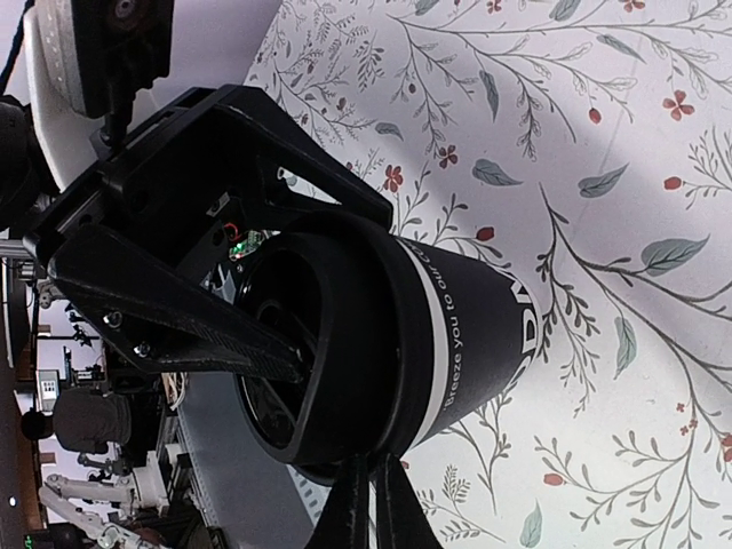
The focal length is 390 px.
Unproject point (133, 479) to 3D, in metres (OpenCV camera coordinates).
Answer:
(-0.583, 0.516, 0.752)

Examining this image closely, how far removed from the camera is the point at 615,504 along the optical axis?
0.437ft

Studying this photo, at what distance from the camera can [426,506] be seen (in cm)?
21.8

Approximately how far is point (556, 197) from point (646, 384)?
0.315 ft

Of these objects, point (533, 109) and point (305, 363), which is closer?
point (305, 363)

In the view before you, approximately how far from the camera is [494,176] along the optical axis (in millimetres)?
195

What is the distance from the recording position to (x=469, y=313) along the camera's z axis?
0.110m

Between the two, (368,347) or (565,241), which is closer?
(368,347)

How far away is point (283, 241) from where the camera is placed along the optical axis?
0.106 meters

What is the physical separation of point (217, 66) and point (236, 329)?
0.540 m

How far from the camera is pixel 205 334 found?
9.8 cm

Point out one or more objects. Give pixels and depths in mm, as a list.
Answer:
- black lid (344, 344): 86 mm

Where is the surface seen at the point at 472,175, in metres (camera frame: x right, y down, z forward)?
(0.058, -0.053, 0.205)

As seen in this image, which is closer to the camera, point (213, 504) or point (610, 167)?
point (610, 167)

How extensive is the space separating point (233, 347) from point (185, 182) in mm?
74

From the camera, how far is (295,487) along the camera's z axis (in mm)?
334

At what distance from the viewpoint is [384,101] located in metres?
0.261

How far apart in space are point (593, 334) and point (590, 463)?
0.062 meters
